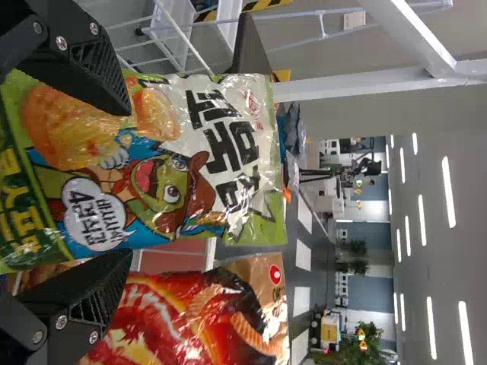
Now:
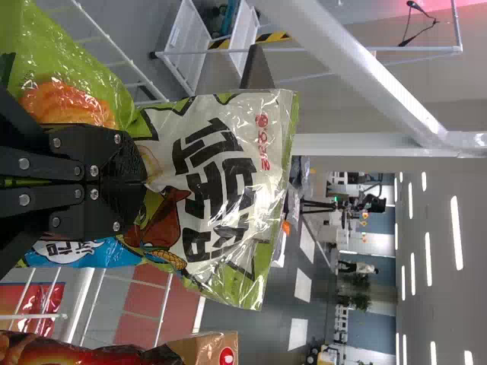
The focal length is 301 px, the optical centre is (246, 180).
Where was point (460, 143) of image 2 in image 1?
[469, 71]
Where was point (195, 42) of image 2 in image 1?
[180, 16]
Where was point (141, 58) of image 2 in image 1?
[127, 35]
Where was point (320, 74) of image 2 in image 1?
[311, 40]
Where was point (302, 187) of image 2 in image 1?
[300, 155]
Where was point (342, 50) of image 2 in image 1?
out of view
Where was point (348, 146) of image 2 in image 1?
[364, 85]
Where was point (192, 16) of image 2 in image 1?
out of view
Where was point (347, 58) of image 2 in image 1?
out of view
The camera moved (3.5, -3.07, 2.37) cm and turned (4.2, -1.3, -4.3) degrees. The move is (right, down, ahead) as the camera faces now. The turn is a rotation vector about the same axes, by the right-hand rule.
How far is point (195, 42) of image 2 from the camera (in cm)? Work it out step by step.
Same point in image 1: (180, 16)
Lens distortion: small
Corrected for the turn = (180, 16) rotated by (-4.2, 1.3, 4.3) degrees = (201, 40)
Shift in x = 201 - 195 = 6 px, too small to triangulate
Depth ≈ 209.9 cm
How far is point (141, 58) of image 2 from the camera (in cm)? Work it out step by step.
Same point in image 1: (127, 35)
Lens distortion: small
Corrected for the turn = (127, 35) rotated by (-4.2, 1.3, 4.3) degrees = (148, 55)
Shift in x = 148 - 141 = 7 px, too small to triangulate
Depth ≈ 171.9 cm
